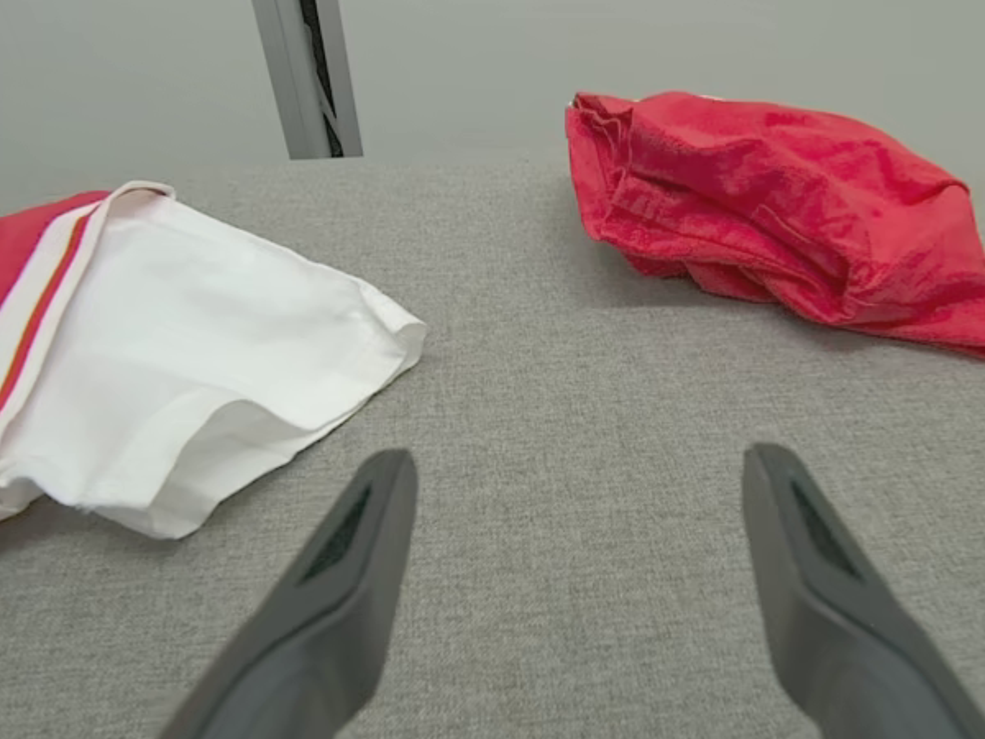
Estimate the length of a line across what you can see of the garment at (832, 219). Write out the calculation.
Physical size ~ 15.3 cm
Edge pixels: (572, 162), (984, 253)
Apparent size = sqrt((984 - 572)**2 + (253 - 162)**2) = 422 px
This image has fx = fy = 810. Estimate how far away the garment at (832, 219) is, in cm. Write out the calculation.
Depth = focal length * physical size / apparent size = 810 * 15.3 / 422 = 29.4 cm
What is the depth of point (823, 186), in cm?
27.2
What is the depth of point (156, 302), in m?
0.263
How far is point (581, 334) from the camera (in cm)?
28.9
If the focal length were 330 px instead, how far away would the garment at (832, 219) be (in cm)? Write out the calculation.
Depth = focal length * physical size / apparent size = 330 * 15.3 / 422 = 12.0 cm
